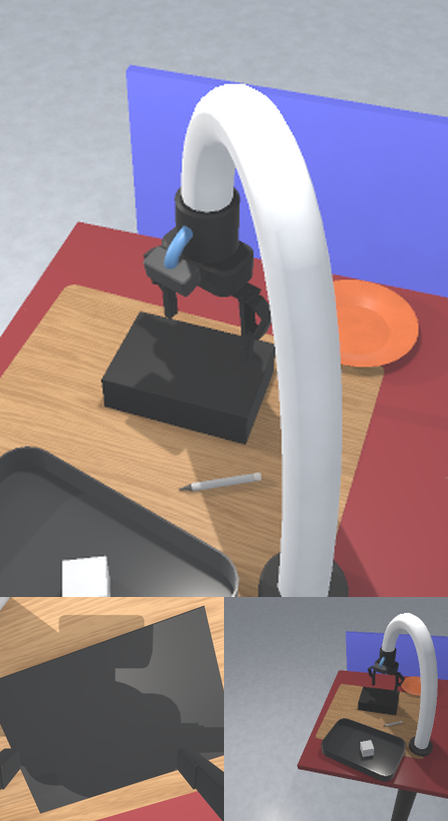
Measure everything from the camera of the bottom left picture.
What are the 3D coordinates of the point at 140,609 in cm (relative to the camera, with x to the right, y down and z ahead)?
(2.7, -9.6, 21.0)

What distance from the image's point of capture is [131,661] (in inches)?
6.63

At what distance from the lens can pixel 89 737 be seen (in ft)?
0.58

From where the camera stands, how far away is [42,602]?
202 millimetres

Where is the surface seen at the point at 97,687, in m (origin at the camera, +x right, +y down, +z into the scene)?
(-0.011, -0.017, 0.170)

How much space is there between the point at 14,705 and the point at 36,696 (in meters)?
0.02

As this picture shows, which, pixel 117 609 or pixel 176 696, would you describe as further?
pixel 117 609

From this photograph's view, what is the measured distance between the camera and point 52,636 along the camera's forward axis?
8.22 inches

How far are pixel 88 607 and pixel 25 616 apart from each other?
0.06 metres

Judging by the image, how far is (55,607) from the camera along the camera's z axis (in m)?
0.20

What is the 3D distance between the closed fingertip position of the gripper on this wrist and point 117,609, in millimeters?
145

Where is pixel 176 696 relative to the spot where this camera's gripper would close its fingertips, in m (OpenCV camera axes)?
(0.060, -0.042, 0.037)

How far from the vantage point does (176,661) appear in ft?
0.56

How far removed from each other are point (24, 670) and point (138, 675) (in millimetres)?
89

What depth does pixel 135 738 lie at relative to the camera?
0.18m

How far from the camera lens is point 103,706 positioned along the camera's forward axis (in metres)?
0.17

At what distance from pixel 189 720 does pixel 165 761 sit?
0.04 m

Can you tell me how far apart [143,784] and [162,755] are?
3.04 inches

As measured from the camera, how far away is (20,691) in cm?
16.6

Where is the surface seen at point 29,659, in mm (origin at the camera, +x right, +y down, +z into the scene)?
(-82, -49, 211)

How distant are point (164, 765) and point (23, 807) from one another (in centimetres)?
16.8
